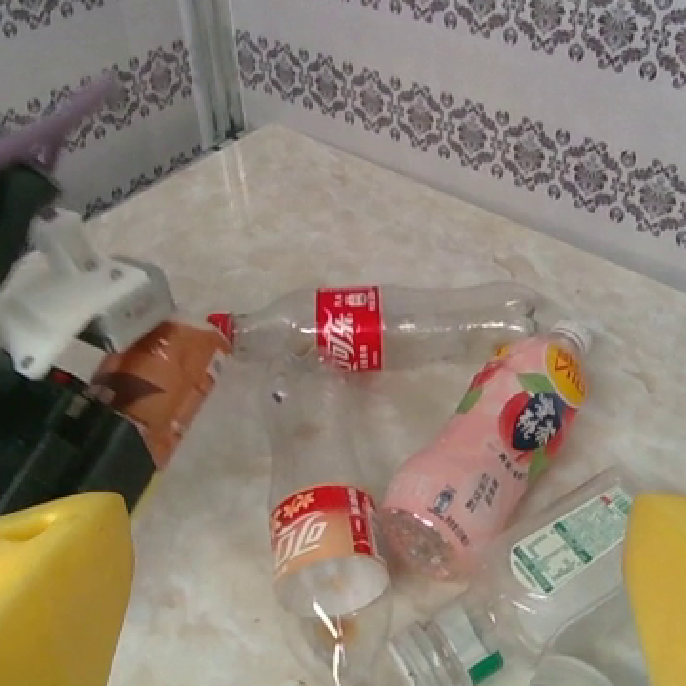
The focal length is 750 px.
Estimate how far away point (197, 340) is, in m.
0.376
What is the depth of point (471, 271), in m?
0.658
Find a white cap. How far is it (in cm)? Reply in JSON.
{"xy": [576, 332], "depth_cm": 53.6}
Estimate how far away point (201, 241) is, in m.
0.702
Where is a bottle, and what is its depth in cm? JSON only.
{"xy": [454, 496], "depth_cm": 40.6}
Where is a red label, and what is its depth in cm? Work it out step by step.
Location: (347, 315)
Opposite edges: (349, 288), (349, 368)
Span in the image = 368 - 288 = 80 px
True span ≈ 5.7 cm
Distance = focal length * true span / span in the image = 750 * 5.7 / 80 = 53.4 cm
